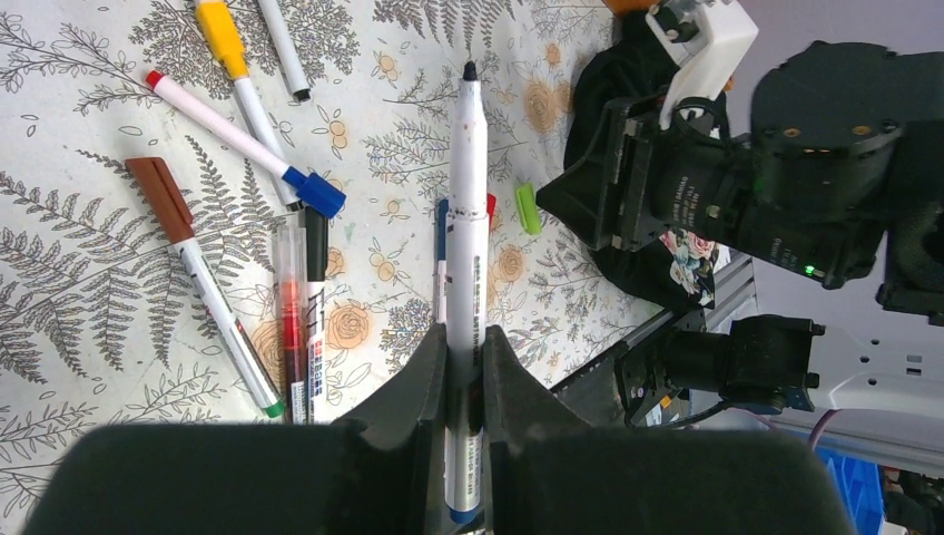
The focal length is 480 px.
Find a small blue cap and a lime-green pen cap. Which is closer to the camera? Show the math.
Small blue cap: at (316, 192), depth ≈ 25.3 cm
Lime-green pen cap: at (529, 216), depth ≈ 39.5 cm
Compare the depths: 25.3 < 39.5
Closer: small blue cap
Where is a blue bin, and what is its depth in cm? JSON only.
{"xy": [859, 482], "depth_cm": 92.6}
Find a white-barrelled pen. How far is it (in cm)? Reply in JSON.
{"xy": [466, 234], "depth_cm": 10.7}
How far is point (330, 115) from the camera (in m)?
0.283
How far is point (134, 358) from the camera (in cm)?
21.5
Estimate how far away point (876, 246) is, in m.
0.240
